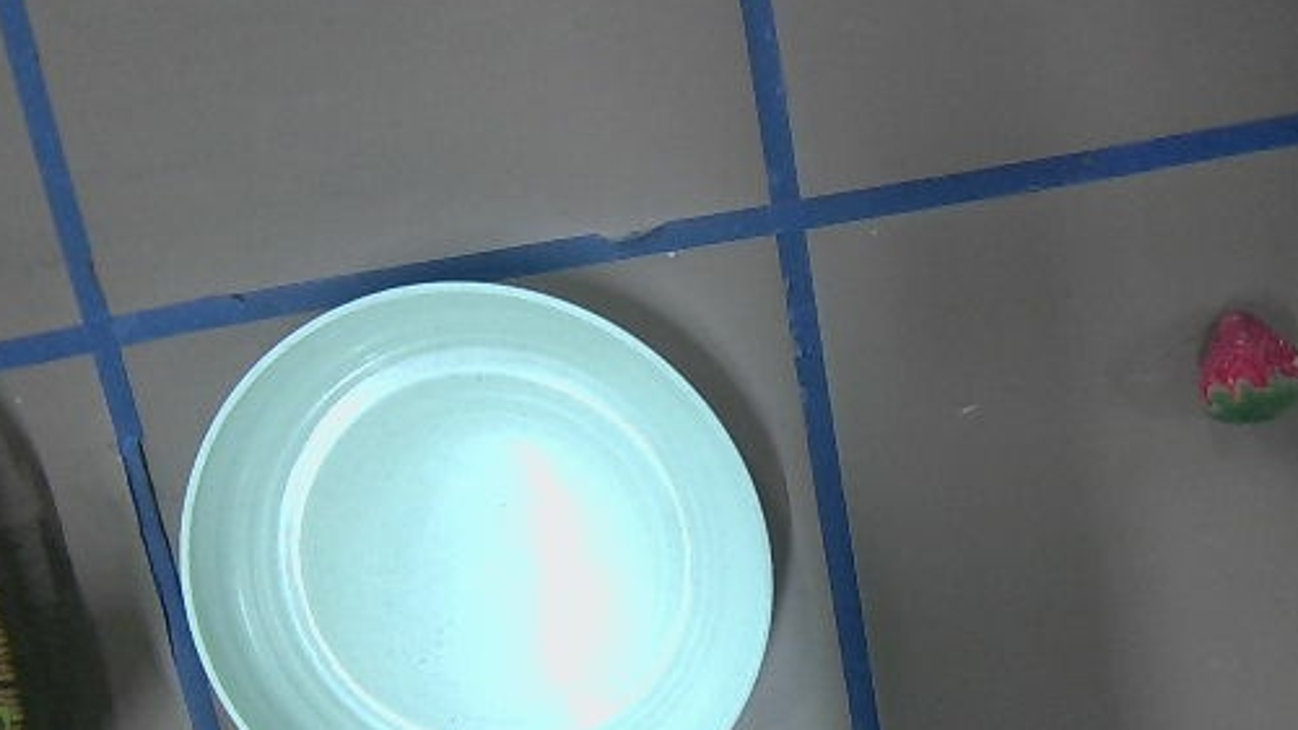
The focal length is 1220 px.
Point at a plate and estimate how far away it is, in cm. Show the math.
Location: (478, 544)
Opposite edges: (180, 547), (771, 584)
Apparent size = √((771 - 180)² + (584 - 547)²) = 592 px
Real size ≈ 19.9 cm
Depth = focal length · real size / apparent size = 1220 · 19.9 / 592 = 41.0 cm
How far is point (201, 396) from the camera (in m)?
0.419
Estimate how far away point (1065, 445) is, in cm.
41.9
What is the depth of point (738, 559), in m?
0.414
